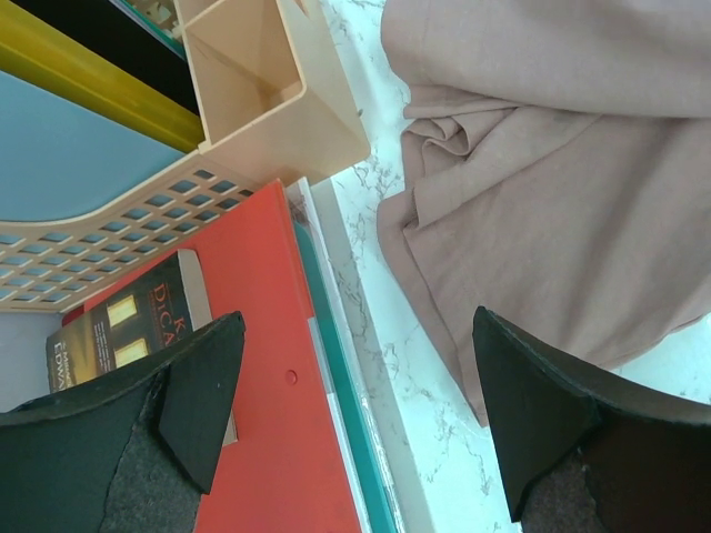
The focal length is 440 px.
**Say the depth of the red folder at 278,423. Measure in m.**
Around 0.250 metres.

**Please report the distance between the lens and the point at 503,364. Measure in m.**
Around 0.118 metres.

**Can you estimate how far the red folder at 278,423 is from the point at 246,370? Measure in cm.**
Around 3.9 centimetres.

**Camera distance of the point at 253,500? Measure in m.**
Around 0.256 metres.

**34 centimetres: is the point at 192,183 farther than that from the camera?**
No.

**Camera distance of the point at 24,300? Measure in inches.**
Around 13.6 inches.

